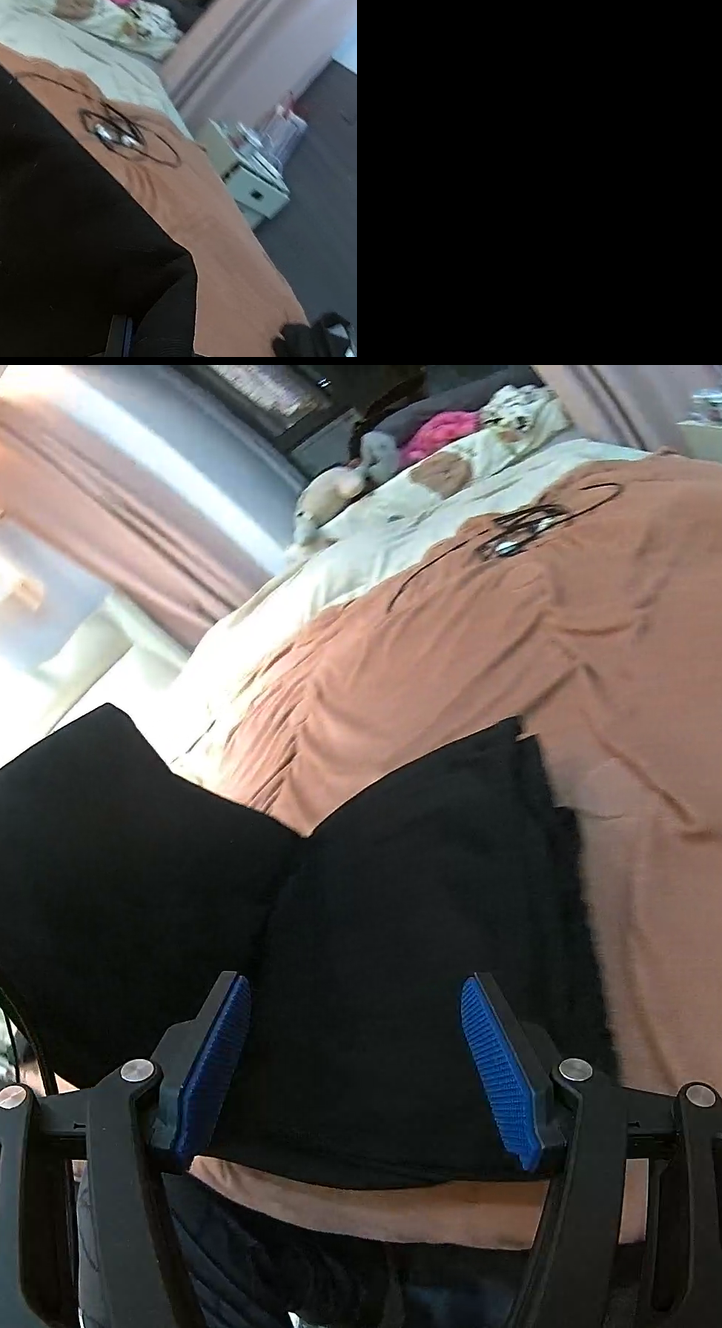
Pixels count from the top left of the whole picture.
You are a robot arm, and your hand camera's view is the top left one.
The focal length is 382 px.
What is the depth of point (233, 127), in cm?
190.7
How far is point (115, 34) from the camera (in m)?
1.58
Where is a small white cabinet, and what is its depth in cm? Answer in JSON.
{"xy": [252, 181], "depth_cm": 170.5}
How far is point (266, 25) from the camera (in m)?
1.55
